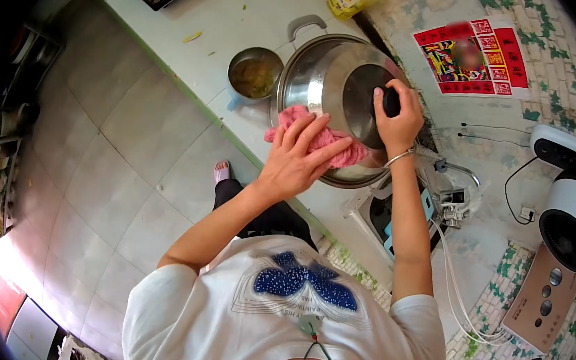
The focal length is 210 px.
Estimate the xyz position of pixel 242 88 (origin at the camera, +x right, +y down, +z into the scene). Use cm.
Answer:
(-11.2, -22.7, 48.6)

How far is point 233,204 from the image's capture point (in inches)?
13.12

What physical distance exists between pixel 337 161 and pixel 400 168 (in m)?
0.111

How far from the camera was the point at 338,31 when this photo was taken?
0.574m

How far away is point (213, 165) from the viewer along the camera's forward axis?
123.8cm

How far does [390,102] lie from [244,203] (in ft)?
0.911

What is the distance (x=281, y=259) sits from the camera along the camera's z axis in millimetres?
307

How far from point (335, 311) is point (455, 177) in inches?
26.76

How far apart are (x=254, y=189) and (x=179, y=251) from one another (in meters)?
0.164

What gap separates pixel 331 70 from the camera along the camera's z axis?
12.01 inches

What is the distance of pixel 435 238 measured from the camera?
0.955m

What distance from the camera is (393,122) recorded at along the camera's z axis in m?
0.301

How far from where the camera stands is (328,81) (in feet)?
1.009

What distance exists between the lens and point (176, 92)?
108.3cm

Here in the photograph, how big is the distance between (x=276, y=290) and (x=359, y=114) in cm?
46.3

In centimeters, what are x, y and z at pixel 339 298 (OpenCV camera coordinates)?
(6.8, 15.8, 24.8)

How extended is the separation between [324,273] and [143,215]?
1352 millimetres

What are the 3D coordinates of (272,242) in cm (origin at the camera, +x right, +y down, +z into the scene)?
(-3.1, 12.5, 41.4)
